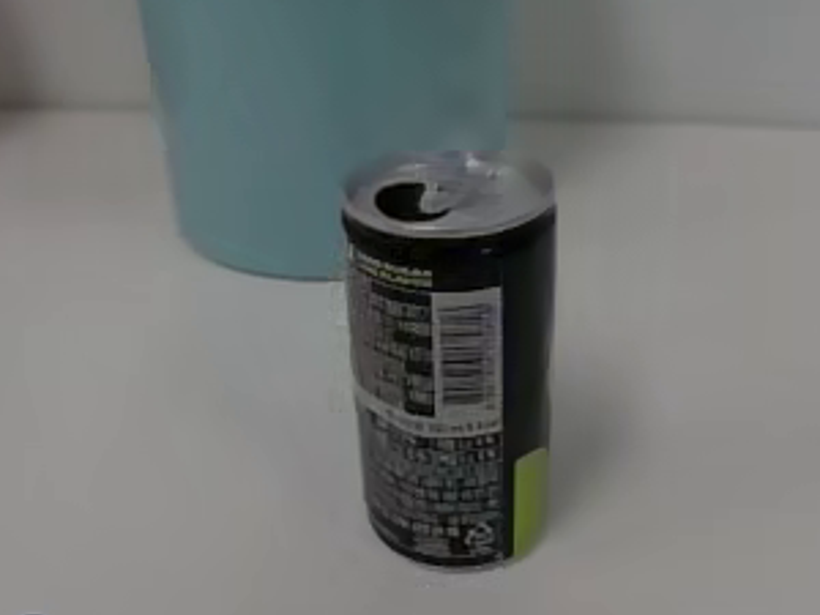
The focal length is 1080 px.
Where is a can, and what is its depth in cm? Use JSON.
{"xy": [452, 291], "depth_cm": 24.6}
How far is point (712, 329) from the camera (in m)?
0.395
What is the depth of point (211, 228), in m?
0.436
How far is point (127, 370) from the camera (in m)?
0.379
